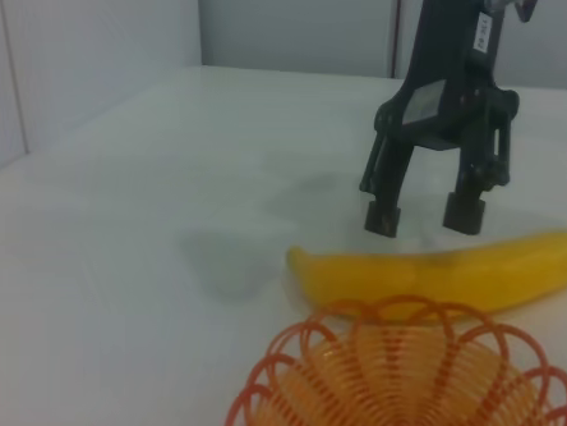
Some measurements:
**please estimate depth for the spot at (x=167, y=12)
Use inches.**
36

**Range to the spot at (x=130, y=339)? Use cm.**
43

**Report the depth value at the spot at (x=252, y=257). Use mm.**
516

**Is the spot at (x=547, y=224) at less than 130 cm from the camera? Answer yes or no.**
Yes.

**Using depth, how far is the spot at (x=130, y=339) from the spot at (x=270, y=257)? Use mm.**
123

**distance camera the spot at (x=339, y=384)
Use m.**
0.35

